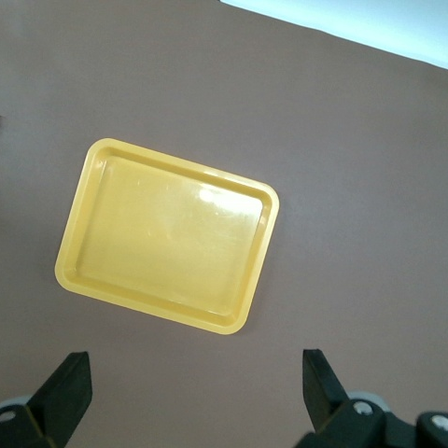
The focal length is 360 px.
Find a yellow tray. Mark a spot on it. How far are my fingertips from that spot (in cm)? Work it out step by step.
Where the fingertips would meet: at (196, 357), depth ≈ 16.4 cm
Yellow tray: at (167, 235), depth ≈ 63.1 cm
Ahead = object depth − fingertip depth = 63.1 − 16.4 = 46.7 cm
Right of the fingertips ≈ -8.2 cm
Down from the fingertips ≈ -4.2 cm
Total distance = √(ahead² + right² + down²) = √(46.7² + (-8.2)² + (-4.2)²) = 47.6 cm
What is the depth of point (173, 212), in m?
0.630
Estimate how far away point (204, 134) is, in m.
0.628
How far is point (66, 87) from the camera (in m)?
0.623
